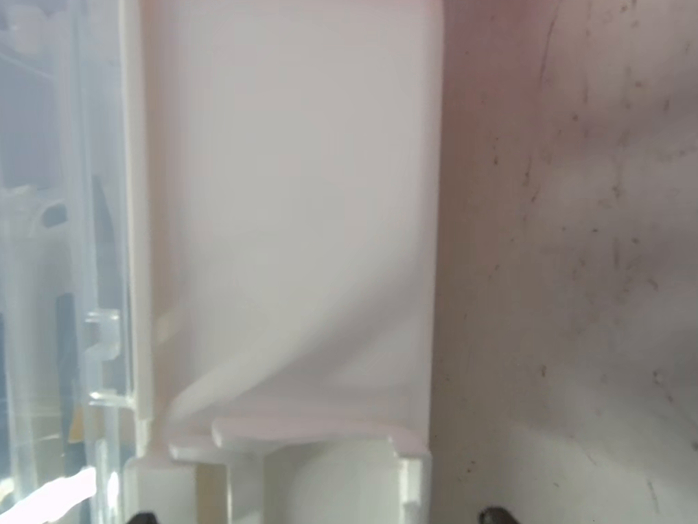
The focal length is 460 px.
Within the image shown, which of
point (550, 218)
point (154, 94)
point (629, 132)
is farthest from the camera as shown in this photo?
point (550, 218)

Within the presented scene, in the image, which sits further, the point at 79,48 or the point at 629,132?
the point at 629,132

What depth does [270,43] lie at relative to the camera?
9.7 centimetres

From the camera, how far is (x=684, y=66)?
0.350ft

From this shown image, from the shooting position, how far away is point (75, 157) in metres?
0.10

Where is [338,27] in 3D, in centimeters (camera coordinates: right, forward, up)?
(-0.3, 9.8, 4.6)

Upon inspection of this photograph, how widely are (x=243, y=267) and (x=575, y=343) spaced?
0.10 meters

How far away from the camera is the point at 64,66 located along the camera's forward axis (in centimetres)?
9.9

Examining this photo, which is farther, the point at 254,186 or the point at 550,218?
the point at 550,218

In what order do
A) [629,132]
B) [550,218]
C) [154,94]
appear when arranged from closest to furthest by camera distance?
[154,94]
[629,132]
[550,218]

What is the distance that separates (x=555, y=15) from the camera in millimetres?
137

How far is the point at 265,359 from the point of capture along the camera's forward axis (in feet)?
0.31

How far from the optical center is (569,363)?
0.14 m

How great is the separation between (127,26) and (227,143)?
2.8 centimetres

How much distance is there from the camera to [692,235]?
10.6 cm

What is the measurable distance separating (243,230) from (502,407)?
4.37 inches

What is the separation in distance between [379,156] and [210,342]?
0.05 meters

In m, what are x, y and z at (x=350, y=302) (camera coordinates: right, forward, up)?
(0.000, 0.097, -0.008)

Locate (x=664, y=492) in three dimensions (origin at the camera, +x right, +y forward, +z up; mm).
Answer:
(73, 112, -50)

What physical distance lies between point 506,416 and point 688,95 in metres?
0.10

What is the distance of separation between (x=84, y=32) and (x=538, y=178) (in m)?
0.12

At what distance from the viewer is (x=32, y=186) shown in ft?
0.35
